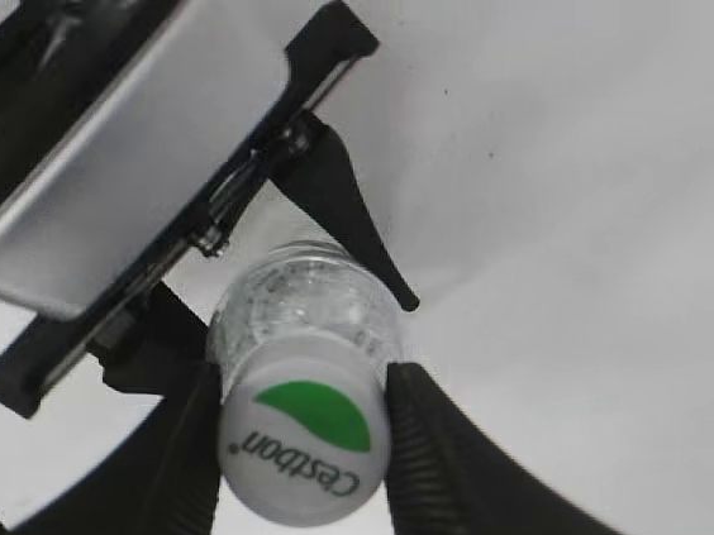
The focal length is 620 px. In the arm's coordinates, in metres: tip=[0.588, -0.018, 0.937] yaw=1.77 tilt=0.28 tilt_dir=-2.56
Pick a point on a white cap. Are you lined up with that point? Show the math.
White cap: at (299, 436)
Spot straight below the gripper: (305, 410)
Error right in the image ≈ 0.000 m
Error up in the image ≈ -0.001 m
Image right, in the arm's axes = (cos(yaw), sin(yaw)) = (cos(1.77), sin(1.77)) = (-0.198, 0.980)
Image up, in the arm's axes = (-sin(yaw), cos(yaw)) = (-0.980, -0.198)
Move = error right × image right + error up × image up = 0.000 × (-0.198, 0.980) + (-0.001) × (-0.980, -0.198) = (0.001, 0.000) m
New position = tip + move = (0.588, -0.018) + (0.001, 0.000) = (0.589, -0.018) m
Length of the move = √(0.001² + 0.000²) = 0.001 m
Lined up (within 0.02 m)? 0.001 < 0.02, so yes
